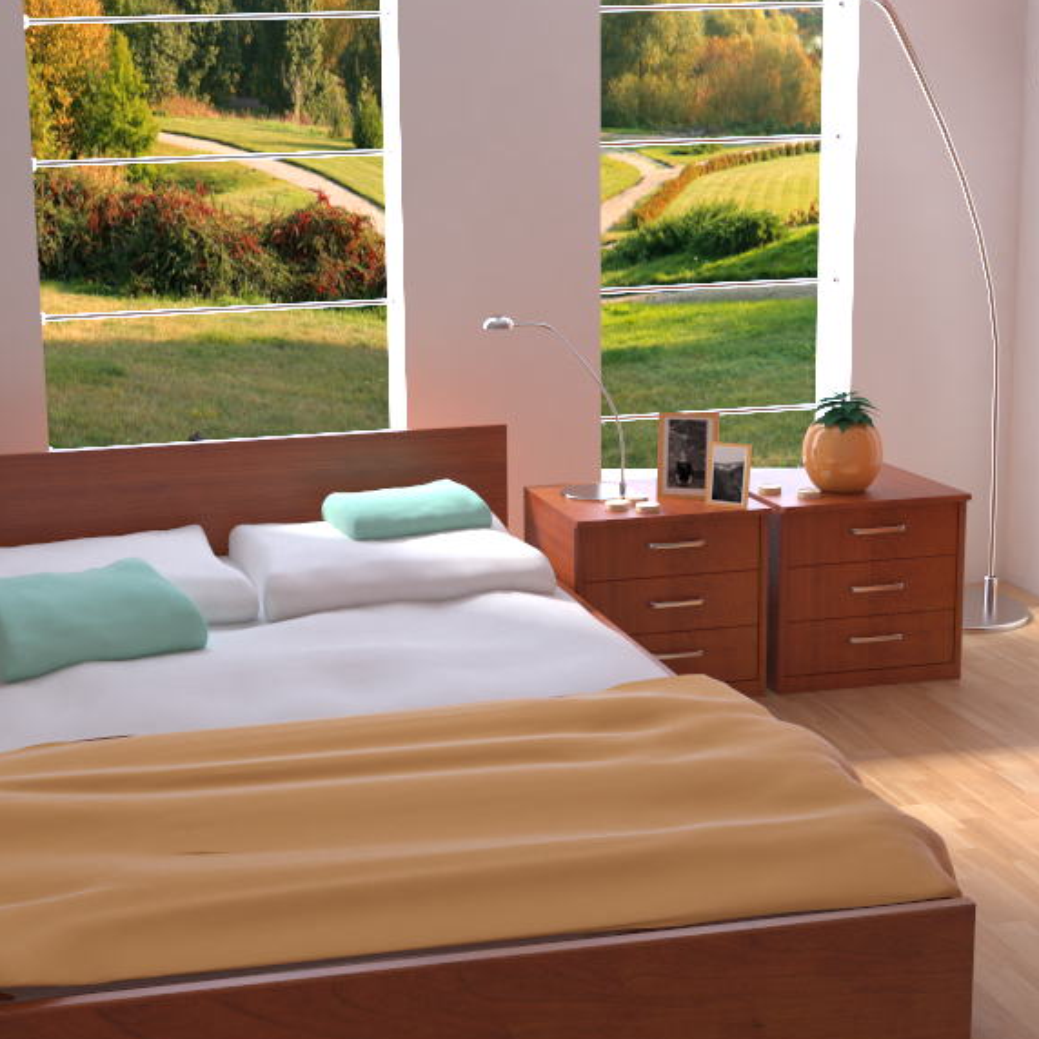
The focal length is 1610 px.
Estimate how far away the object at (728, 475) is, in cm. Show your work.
Edges: (730, 443), (726, 503)
Actual span ~ 13.1 cm
Apparent span = sqrt((730 - 726)**2 + (503 - 443)**2) = 60 px
Distance = focal length * actual span / apparent span = 1610 * 13.1 / 60 = 351.5 cm
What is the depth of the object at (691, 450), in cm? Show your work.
Edges: (689, 411), (686, 497)
Actual span ~ 19.1 cm
Apparent span = sqrt((689 - 686)**2 + (497 - 411)**2) = 86 px
Distance = focal length * actual span / apparent span = 1610 * 19.1 / 86 = 357.6 cm
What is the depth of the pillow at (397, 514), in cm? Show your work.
Edges: (324, 520), (484, 501)
Actual span ~ 35.9 cm
Apparent span = sqrt((484 - 324)**2 + (520 - 501)**2) = 161 px
Distance = focal length * actual span / apparent span = 1610 * 35.9 / 161 = 359.0 cm
